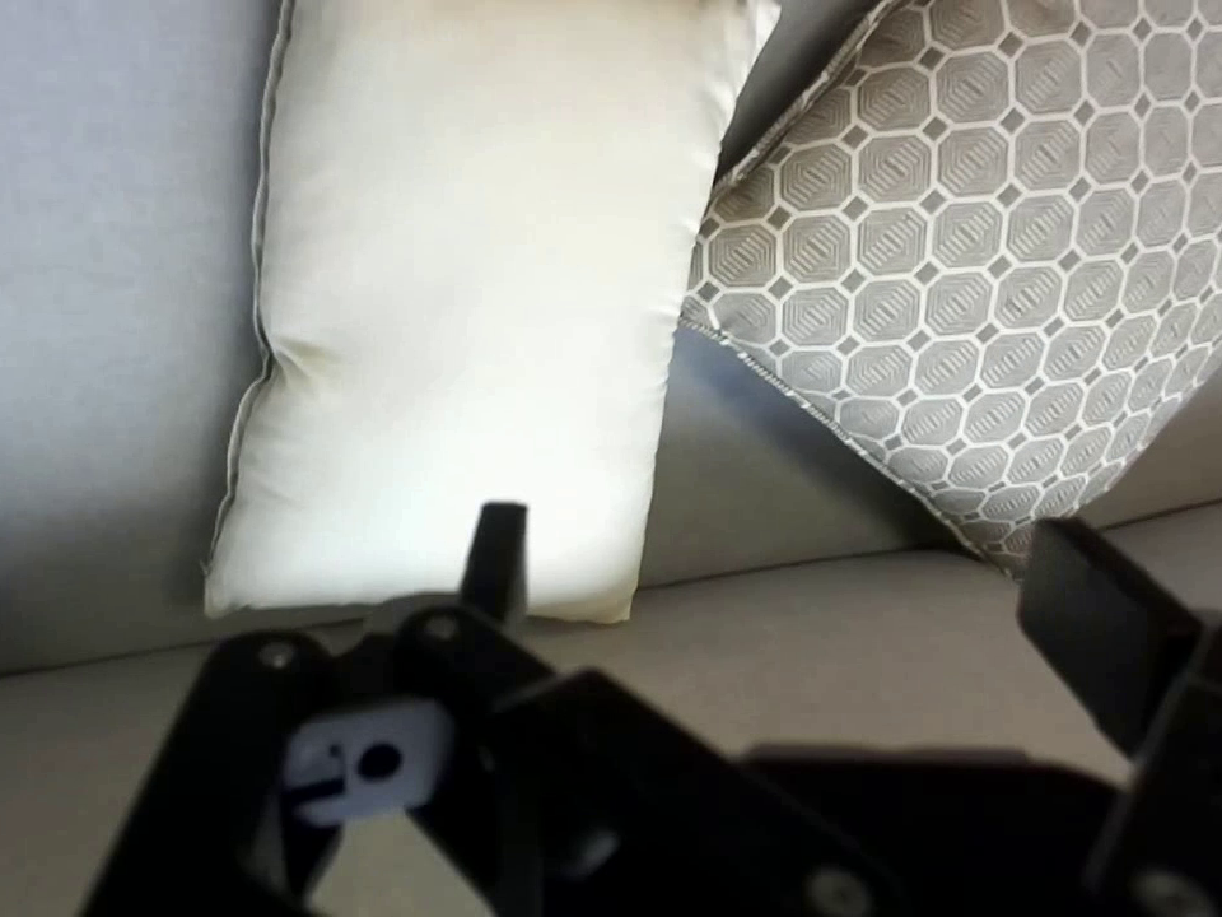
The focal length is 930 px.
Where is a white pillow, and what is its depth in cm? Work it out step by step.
Position in the image: (475, 293)
Endpoints: (257, 279), (675, 330)
Size in the image = √((675 - 257)² + (330 - 279)²) = 421 px
True size ≈ 23.7 cm
Distance = focal length · true size / size in the image = 930 · 23.7 / 421 = 52.4 cm
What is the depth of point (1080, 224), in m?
0.594
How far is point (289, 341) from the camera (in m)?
0.508
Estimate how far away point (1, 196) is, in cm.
51.3
